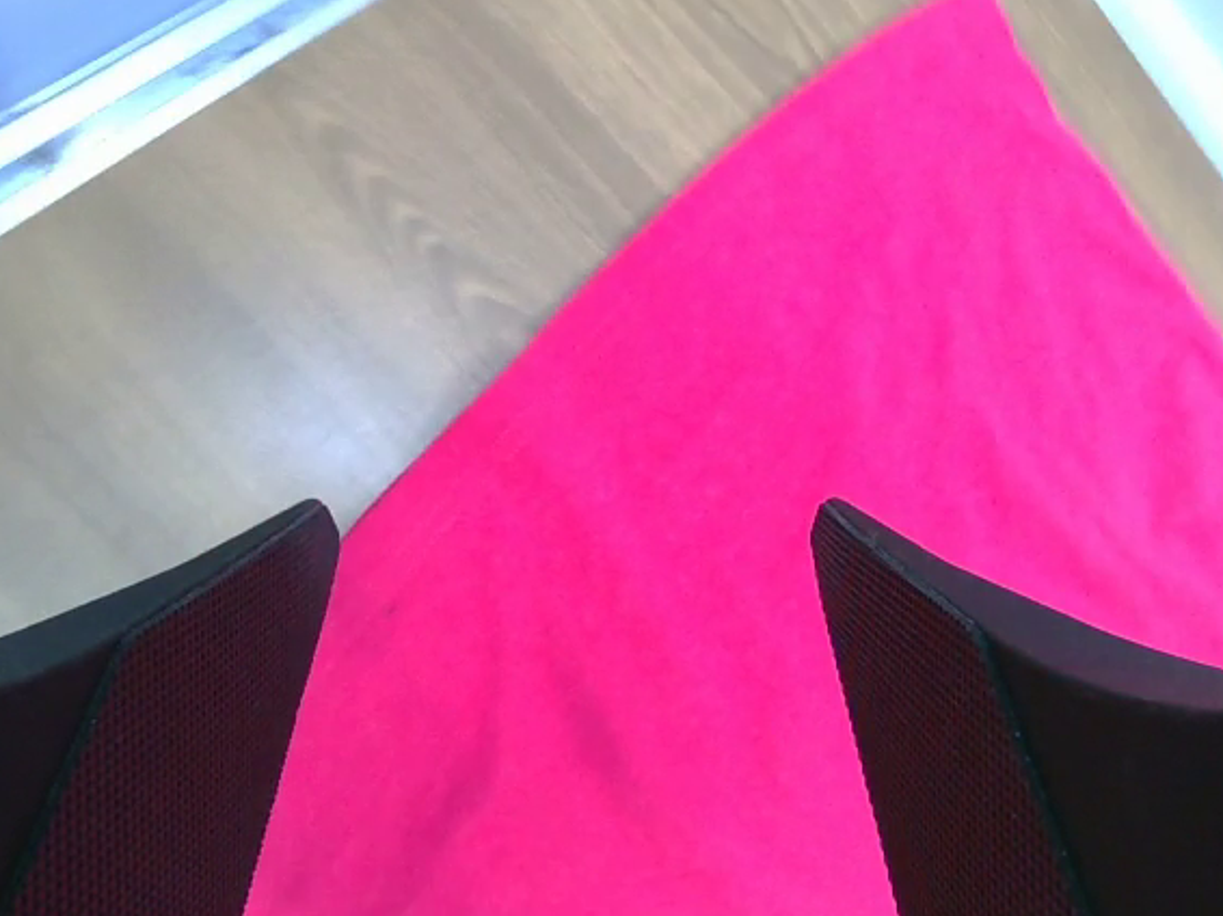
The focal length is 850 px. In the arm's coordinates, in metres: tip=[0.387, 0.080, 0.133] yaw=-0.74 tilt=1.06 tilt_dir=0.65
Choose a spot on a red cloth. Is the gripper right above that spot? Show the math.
Red cloth: at (908, 310)
Going straight down, the gripper lands at: (463, 535)
Error right in the image: about 0.168 m
Error up in the image: about 0.086 m
Image right, in the arm's axes = (cos(yaw), sin(yaw)) = (cos(-0.74), sin(-0.74)) = (0.738, -0.674)
Image up, in the arm's axes = (-sin(yaw), cos(yaw)) = (0.674, 0.738)
Move = error right * image right + error up * image up = 0.168 * (0.738, -0.674) + 0.086 * (0.674, 0.738) = (0.182, -0.050) m
Target = tip + move = (0.387, 0.080) + (0.182, -0.050) = (0.569, 0.030) m
Distance to move = sqrt(0.182^2 + (-0.050)^2) = 0.189 m
Lined up (within 0.02 m)? 0.189 >= 0.02, so no
